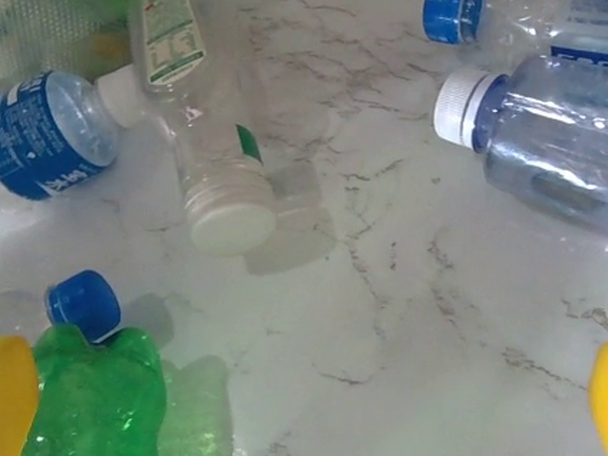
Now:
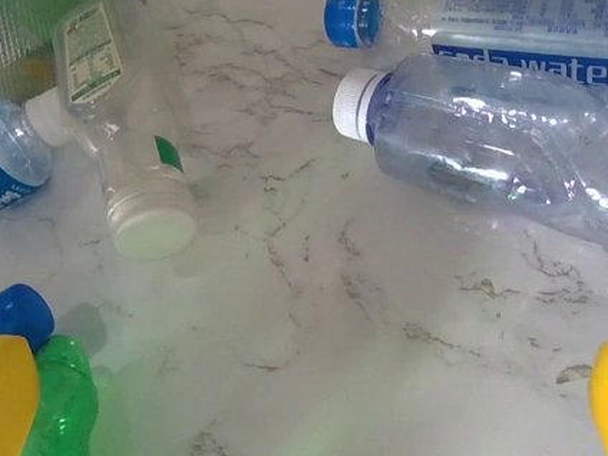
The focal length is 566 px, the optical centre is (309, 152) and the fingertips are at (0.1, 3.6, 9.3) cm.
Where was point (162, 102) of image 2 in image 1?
[242, 88]
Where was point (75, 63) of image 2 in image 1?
[154, 42]
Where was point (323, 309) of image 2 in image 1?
[411, 323]
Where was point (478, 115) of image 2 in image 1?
out of view
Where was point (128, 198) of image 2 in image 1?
[209, 190]
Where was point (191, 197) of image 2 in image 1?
[271, 191]
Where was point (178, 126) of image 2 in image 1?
[253, 115]
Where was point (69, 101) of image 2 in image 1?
[147, 81]
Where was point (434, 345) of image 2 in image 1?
[538, 375]
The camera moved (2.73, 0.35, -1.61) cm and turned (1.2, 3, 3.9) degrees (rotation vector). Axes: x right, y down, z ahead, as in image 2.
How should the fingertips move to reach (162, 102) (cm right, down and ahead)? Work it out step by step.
Same point in image 1: (242, 88)
Lens distortion: small
With the camera's turn undone = (242, 88) rotated by (-1.2, -3, -3.9) degrees = (208, 105)
Disparity in x = 208 − 162 = 46 px
Pixels from centre = 208 − 309 = -101 px
Depth = (focal length × move right − pixels from centre × move ahead) / disparity = (566 × 2.73 − (-101) × (-1.61)) / 46 = (1545.18 − 162.61) / 46 = 1382.57 / 46 = 30.1 cm
Right of the camera = (x − centre x) × depth / focal length = (162 − 309) × 30.1 / 566 = -7.8 cm
Down from the camera = (y − centre y) × depth / focal length = (102 − 152) × 30.1 / 566 = -2.7 cm
Offset = (right, down, depth) − fingertips = (-7.8, -2.7, 30.1) − (0.1, 3.6, 9.3) = (-7.9, -6.3, 20.8) cm
Between the fingers? no
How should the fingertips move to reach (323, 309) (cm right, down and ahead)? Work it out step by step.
Same point in image 1: (411, 323)
Lens distortion: small
With the camera's turn undone = (411, 323) rotated by (-1.2, -3, -3.9) degrees = (393, 328)
Disparity in x = 393 − 323 = 70 px
Pixels from centre = 393 − 309 = 84 px
Depth = (focal length × move right − pixels from centre × move ahead) / disparity = (566 × 2.73 − 84 × (-1.61)) / 70 = (1545.18 − (-135.24)) / 70 = 1680.42 / 70 = 24.0 cm
Right of the camera = (x − centre x) × depth / focal length = (323 − 309) × 24.0 / 566 = 0.6 cm
Down from the camera = (y − centre y) × depth / focal length = (309 − 152) × 24.0 / 566 = 6.7 cm
Offset = (right, down, depth) − fingertips = (0.6, 6.7, 24.0) − (0.1, 3.6, 9.3) = (0.5, 3.1, 14.7) cm
Between the fingers? no
